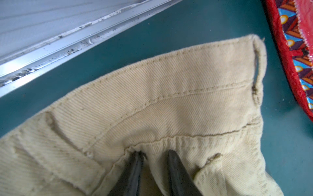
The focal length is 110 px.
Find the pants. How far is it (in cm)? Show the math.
Location: (169, 101)
Edges: (34, 115), (261, 115)
Span in pixels = 261 − 34 = 227 px
True span ≈ 17.6 cm
Distance = focal length × true span ÷ span in pixels = 110 × 17.6 ÷ 227 = 8.5 cm
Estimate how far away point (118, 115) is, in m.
0.080
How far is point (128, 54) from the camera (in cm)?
9.5
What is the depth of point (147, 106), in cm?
8.4
